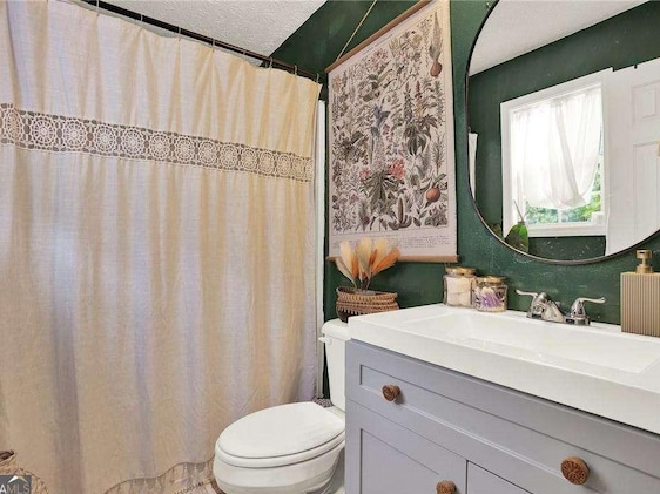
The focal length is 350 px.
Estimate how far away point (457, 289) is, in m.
1.232
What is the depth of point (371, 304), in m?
1.453
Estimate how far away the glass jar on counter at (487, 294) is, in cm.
114.2
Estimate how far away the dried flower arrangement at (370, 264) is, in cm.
149.3
